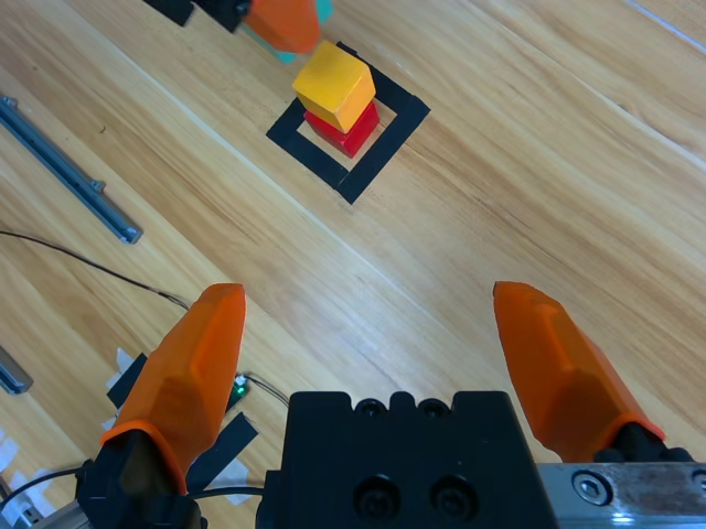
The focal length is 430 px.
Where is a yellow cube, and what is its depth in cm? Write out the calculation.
Pixel: (334, 87)
Endpoints: (305, 66), (367, 107)
Apparent size = √((367 − 305)² + (107 − 66)²) = 74 px
Physical size ≈ 5.1 cm
Distance = focal length × physical size / apparent size = 430 × 5.1 / 74 = 29.6 cm
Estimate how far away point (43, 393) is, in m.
0.418
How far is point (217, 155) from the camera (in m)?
0.391
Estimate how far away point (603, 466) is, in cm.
7.6
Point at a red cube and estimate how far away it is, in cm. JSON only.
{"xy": [349, 143], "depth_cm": 34.4}
